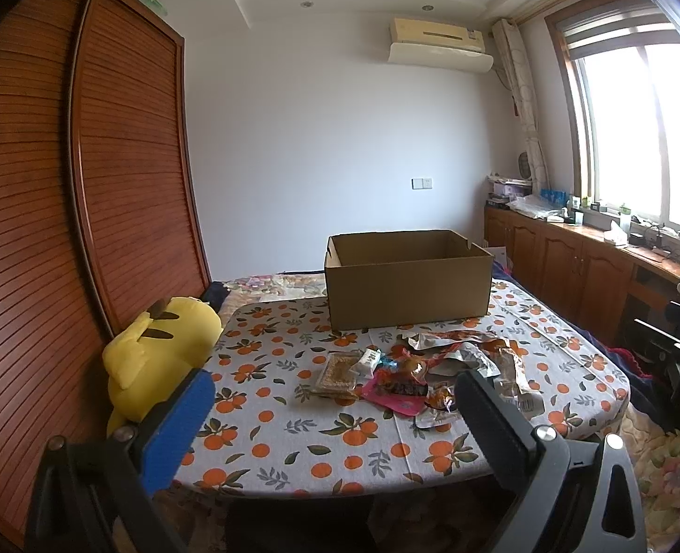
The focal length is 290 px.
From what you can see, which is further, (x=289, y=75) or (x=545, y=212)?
(x=289, y=75)

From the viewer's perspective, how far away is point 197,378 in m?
0.094

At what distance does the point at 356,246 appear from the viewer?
688mm

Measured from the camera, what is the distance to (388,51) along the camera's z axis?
1763 mm

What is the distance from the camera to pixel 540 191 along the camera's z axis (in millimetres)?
1746

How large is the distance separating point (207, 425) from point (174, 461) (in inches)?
11.47

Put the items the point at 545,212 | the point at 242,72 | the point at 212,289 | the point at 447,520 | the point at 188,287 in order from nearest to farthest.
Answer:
the point at 447,520
the point at 188,287
the point at 212,289
the point at 545,212
the point at 242,72

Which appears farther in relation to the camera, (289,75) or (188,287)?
(289,75)

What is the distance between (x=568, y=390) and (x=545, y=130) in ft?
7.417

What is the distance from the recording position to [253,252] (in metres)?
2.274

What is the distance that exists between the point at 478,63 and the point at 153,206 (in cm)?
243.7

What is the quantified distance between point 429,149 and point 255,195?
4.677 feet

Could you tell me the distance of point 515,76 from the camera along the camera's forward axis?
154.9 centimetres

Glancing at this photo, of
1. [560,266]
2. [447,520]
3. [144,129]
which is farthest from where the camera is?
[560,266]

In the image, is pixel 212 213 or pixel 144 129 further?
pixel 212 213

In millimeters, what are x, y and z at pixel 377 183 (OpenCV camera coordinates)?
(294, -724, 2145)

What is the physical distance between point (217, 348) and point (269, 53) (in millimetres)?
2304

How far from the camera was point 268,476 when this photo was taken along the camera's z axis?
235 mm

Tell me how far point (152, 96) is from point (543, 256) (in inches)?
89.41

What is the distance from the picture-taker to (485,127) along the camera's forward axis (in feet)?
6.551

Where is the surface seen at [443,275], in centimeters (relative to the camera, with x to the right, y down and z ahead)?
(17.7, -0.3, 47.0)

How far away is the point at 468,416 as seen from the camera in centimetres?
9.2

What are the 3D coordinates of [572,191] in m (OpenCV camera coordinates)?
(1.672, -0.634, 1.494)
